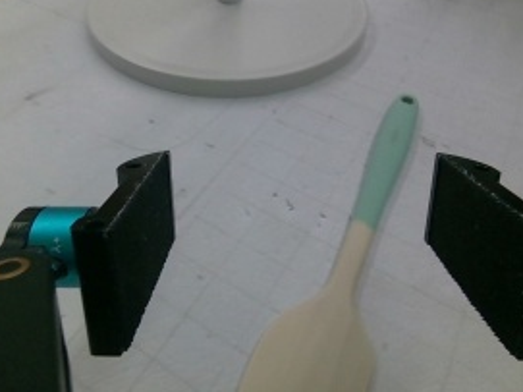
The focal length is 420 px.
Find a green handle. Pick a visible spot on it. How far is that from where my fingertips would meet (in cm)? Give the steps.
Where the fingertips would meet: at (296, 188), depth ~ 11.4 cm
Green handle: at (394, 132), depth ~ 23.9 cm
Ahead = object depth - fingertip depth = 23.9 - 11.4 = 12.5 cm
Right of the fingertips ~ 6.7 cm
Down from the fingertips ~ -2.4 cm
Straight-line distance = sqrt(ahead**2 + right**2 + down**2) = sqrt(12.5**2 + 6.7**2 + (-2.4)**2) = 14.4 cm
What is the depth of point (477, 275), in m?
0.086
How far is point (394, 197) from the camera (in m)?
0.208
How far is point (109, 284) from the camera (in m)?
0.071
